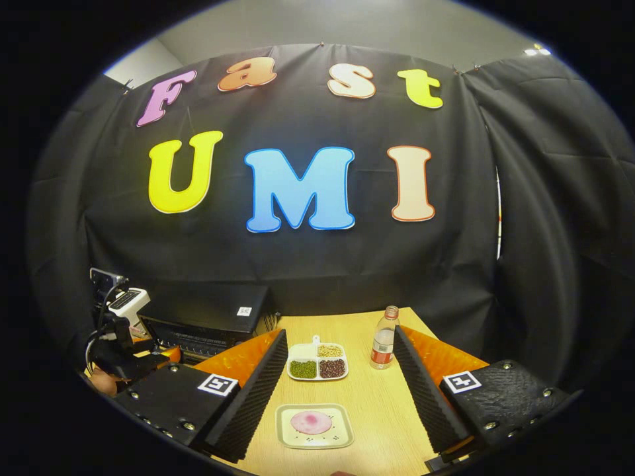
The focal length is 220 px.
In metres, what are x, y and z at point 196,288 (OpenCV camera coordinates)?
(-0.355, 0.162, 0.528)

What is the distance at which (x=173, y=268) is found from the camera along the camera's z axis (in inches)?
24.35

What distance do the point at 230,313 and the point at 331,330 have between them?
331 mm

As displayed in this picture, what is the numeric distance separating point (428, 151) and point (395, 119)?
0.155 meters

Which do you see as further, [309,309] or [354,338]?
[309,309]

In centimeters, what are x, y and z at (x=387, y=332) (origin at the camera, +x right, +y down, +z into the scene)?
(14.2, 22.6, 38.4)

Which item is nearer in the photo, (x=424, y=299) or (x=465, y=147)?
(x=465, y=147)

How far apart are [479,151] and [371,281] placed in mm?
648

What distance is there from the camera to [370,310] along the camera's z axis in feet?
2.217

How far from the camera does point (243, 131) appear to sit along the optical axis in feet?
1.749

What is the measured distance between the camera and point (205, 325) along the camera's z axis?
0.362m

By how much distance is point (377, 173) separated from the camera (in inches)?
22.54

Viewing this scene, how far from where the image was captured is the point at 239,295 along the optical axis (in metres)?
0.501

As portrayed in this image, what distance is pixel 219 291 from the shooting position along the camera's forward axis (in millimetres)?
520

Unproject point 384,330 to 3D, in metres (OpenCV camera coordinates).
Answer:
(0.137, 0.221, 0.387)

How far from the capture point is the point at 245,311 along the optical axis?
1.397 feet

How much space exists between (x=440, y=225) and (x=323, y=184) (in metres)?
0.404

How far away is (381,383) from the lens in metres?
0.355

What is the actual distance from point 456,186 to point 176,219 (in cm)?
92.9

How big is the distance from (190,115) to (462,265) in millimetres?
1119
